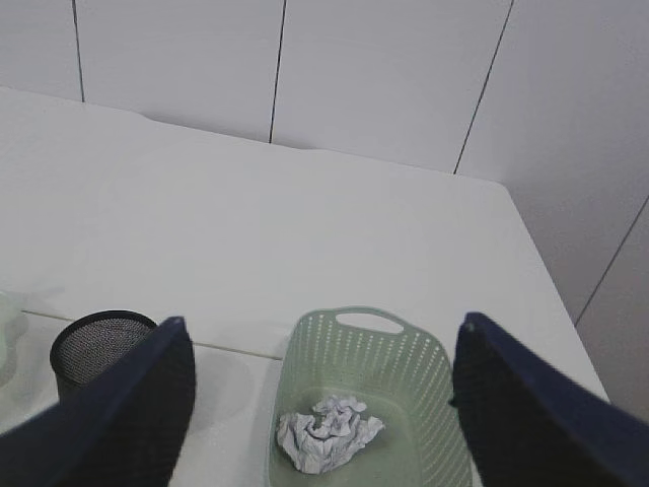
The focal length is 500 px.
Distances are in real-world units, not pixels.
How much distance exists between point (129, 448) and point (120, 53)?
1062mm

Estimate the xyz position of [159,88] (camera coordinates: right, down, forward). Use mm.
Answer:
(-342, -277, 1030)

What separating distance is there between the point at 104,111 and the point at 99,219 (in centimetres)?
42.6

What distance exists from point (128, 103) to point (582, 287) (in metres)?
1.089

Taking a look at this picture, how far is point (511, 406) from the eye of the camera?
8.9cm

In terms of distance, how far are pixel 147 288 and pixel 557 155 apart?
80.3 centimetres

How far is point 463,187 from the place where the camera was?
1.004 metres

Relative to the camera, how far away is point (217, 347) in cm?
55.6

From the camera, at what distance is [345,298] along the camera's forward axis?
0.658 meters

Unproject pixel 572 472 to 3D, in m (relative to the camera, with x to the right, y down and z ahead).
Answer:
(0.033, 0.034, 0.068)

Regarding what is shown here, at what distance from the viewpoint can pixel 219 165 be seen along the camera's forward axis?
92.5 centimetres

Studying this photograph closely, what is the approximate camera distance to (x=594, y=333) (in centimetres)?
122.9

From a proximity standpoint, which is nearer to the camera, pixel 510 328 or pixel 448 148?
pixel 510 328

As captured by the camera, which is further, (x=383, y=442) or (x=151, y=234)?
(x=151, y=234)

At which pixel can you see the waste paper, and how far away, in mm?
(331, 434), 433 mm

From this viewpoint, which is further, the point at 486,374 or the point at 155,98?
the point at 155,98

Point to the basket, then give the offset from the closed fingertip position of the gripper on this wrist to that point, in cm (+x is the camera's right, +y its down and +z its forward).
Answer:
[407, 355], offset (8.3, 10.8, 38.4)

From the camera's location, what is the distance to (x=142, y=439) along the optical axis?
0.089 meters

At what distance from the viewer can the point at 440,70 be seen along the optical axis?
0.931 m
